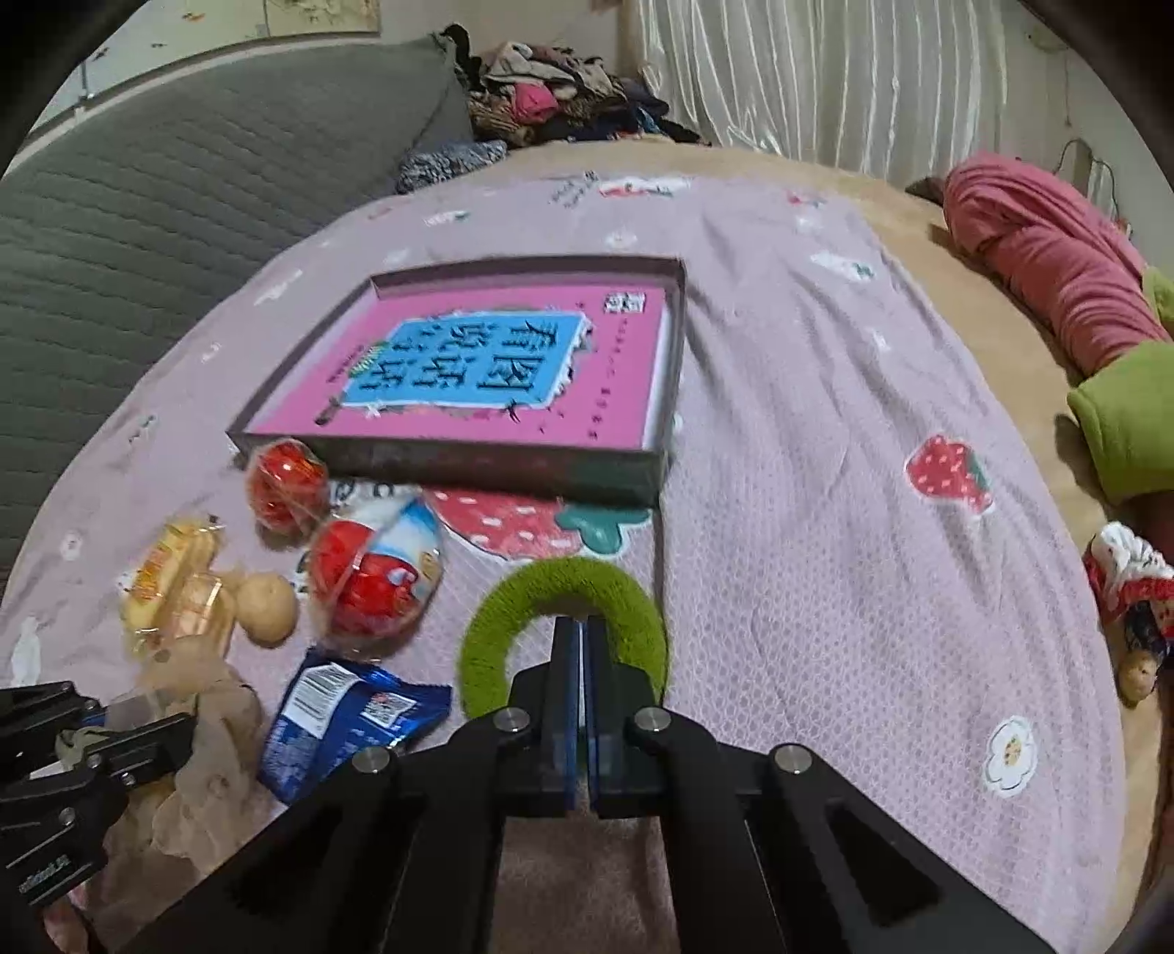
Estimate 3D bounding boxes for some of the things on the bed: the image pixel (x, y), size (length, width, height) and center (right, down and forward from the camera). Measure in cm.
1. red wrapped candy ball: [373, 572], [5.3, 3.8, 4.7], [-7.6, 3.9, 15.8] cm

